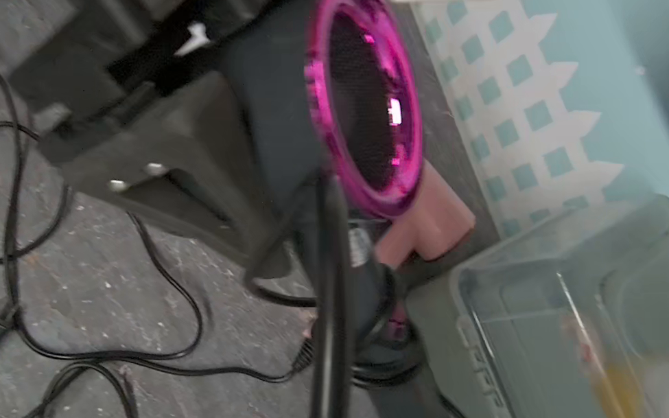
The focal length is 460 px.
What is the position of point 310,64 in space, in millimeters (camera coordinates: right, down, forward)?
(-7, -37, 127)

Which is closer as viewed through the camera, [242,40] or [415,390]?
[242,40]

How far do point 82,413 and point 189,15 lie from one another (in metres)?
0.356

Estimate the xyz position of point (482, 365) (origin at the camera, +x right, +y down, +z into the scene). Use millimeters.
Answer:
(133, 132, 428)

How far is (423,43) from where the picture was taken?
2.200 feet

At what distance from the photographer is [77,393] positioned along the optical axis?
37.0 centimetres

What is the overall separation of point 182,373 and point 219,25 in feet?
1.129

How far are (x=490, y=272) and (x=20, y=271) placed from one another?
0.413 meters

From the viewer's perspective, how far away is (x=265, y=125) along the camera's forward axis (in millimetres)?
136

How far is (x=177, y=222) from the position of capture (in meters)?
0.155

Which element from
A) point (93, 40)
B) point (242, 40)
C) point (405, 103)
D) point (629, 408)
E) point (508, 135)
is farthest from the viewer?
point (508, 135)

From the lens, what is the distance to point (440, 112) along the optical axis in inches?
25.66

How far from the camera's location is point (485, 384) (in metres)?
0.425

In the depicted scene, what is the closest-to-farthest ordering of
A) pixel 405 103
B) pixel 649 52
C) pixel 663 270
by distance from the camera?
pixel 405 103 < pixel 663 270 < pixel 649 52

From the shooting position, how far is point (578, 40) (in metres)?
0.546

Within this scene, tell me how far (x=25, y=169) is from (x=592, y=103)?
596 millimetres

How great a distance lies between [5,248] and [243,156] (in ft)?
1.135

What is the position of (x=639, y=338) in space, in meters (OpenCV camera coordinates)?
(0.238, 0.095, 0.379)

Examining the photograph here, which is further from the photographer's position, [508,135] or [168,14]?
[508,135]

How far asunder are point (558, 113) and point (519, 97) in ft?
0.182

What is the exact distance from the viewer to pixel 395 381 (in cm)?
21.9

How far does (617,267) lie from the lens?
0.385 meters

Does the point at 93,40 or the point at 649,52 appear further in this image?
the point at 649,52
